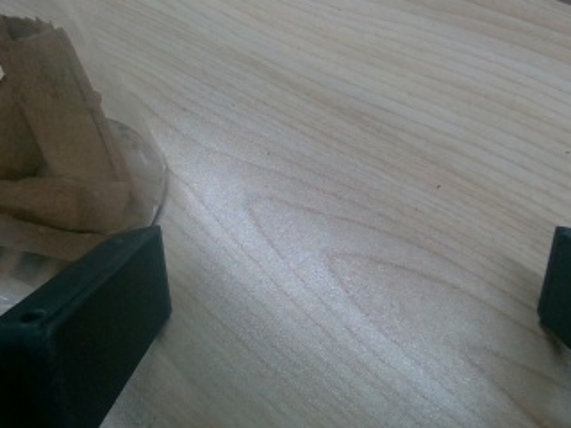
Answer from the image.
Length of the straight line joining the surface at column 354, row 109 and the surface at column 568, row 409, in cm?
10.3 centimetres
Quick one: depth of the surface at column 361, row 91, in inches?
5.3 inches
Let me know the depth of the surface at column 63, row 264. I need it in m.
0.091 metres
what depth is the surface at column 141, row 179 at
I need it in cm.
11.1 centimetres
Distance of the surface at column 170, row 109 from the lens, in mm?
138 millimetres
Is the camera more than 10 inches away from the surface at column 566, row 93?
nope
